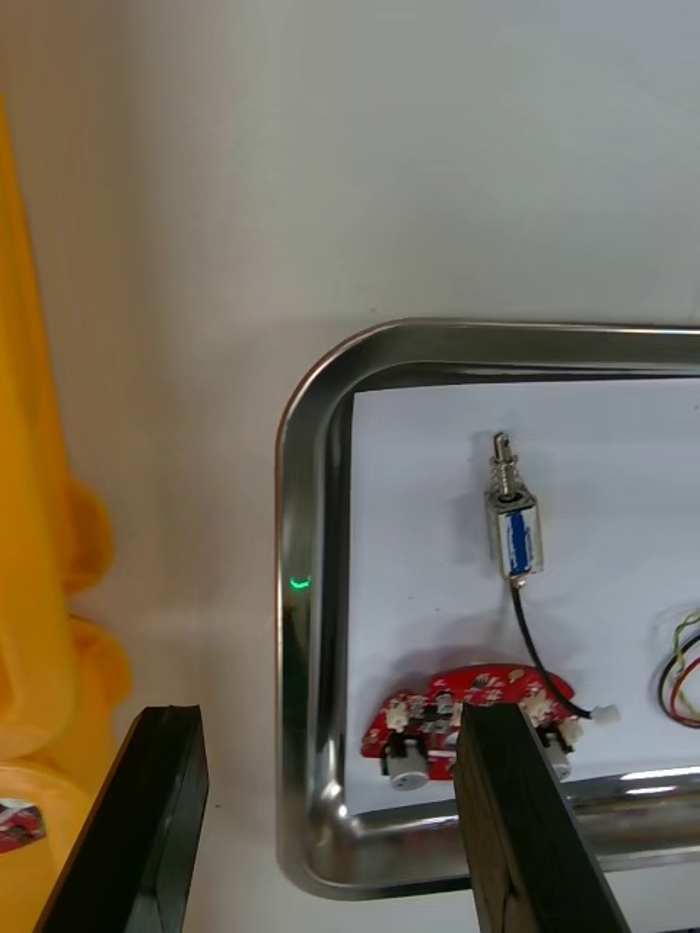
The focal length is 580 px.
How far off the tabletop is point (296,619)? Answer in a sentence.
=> It's 3.4 cm up.
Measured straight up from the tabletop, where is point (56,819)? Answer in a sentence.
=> Its height is 7.0 cm.
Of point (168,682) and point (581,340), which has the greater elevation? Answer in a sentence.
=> Point (581,340) is higher.
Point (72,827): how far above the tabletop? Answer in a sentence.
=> Its height is 7.0 cm.
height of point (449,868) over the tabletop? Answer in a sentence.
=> Its height is 3.0 cm.
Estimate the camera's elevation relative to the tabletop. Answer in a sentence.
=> The camera is at 18.0 cm.
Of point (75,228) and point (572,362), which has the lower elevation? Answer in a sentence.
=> It's point (75,228).
